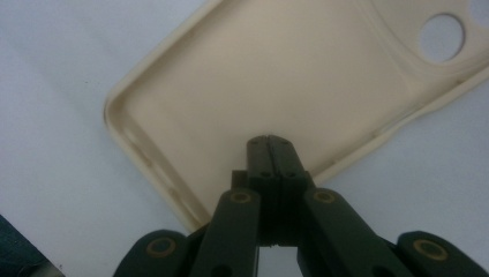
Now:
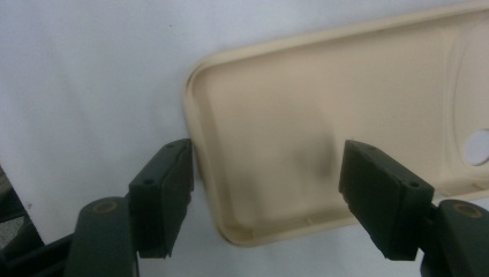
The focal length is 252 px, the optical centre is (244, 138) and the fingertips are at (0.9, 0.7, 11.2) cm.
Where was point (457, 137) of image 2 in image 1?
[403, 42]
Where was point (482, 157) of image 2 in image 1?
[455, 45]
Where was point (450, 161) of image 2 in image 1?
[412, 69]
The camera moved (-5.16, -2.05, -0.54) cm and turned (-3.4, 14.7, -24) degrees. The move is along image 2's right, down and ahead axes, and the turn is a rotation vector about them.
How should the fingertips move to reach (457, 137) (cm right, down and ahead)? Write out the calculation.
Match in image 1: (403, 42)
Lens distortion: small
With the camera's turn undone = (403, 42) rotated by (3.4, -14.7, 24) degrees = (351, 91)
Disparity in x = 351 - 457 = -106 px
Pixels from centre = 351 - 244 = 107 px
Depth = (focal length × move right - pixels from centre × move ahead) / disparity = (252 × (-5.16) - 107 × (-0.54)) / (-106) = (-1300.32 - (-57.78)) / (-106) = -1242.54 / (-106) = 11.7 cm
Right of the camera = (x - centre x) × depth / focal length = (457 - 244) × 11.7 / 252 = 9.9 cm
Down from the camera = (y - centre y) × depth / focal length = (137 - 138) × 11.7 / 252 = 0.0 cm
Offset = (right, down, depth) - fingertips = (9.9, 0.0, 11.7) - (0.9, 0.7, 11.2) = (9.0, -0.7, 0.5) cm
Between the fingers? no
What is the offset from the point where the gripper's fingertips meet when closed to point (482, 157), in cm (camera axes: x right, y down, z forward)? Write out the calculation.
Match in image 1: (455, 45)
Lens distortion: small
With the camera's turn undone = (455, 45) rotated by (3.4, -14.7, 24) degrees = (384, 113)
Disparity in x = 384 - 482 = -98 px
Pixels from centre = 384 - 244 = 140 px
Depth = (focal length × move right - pixels from centre × move ahead) / disparity = (252 × (-5.16) - 140 × (-0.54)) / (-98) = (-1300.32 - (-75.6)) / (-98) = -1224.72 / (-98) = 12.5 cm
Right of the camera ≈ 12.0 cm
Down from the camera ≈ 0.9 cm
Offset = (right, down, depth) - fingertips = (12.0, 0.9, 12.5) - (0.9, 0.7, 11.2) = (11.1, 0.2, 1.3) cm
Between the fingers? no
